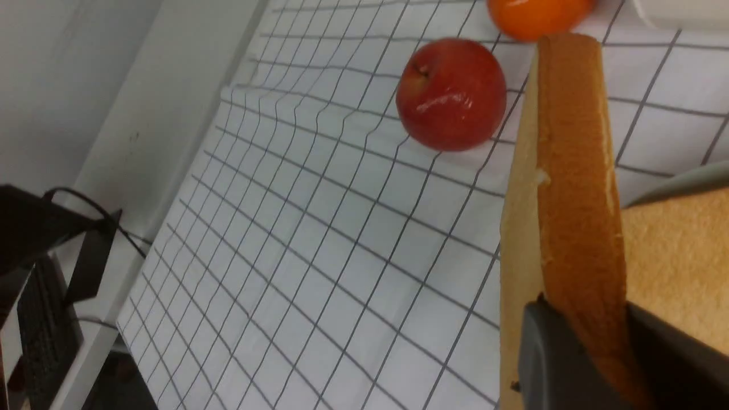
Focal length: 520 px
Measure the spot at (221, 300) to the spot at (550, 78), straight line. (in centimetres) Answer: about 53.5 cm
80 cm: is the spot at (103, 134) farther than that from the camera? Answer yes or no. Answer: yes
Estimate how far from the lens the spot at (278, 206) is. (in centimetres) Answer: about 57.4 cm
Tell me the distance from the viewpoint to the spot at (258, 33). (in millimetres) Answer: about 809 mm
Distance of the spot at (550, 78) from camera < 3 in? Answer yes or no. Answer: no
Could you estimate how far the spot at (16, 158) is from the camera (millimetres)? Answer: about 1383 mm
